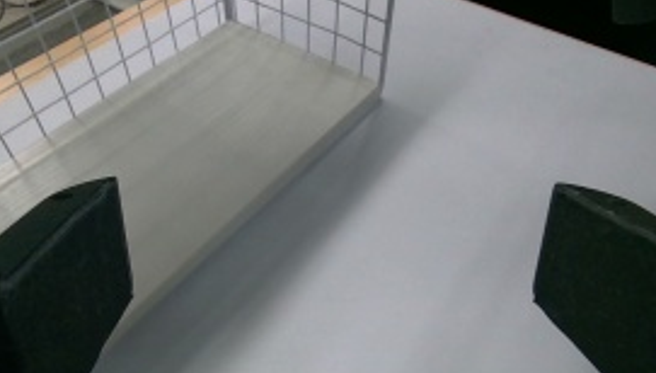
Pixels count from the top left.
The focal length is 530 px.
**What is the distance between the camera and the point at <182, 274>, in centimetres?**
28.5 cm.

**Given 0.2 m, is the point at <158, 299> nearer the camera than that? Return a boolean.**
False

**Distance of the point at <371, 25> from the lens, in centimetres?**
48.2 cm.

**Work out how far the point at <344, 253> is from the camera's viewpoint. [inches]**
12.3 in.

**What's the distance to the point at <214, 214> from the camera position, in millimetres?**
310 mm.

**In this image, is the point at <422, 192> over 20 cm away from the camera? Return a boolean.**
True

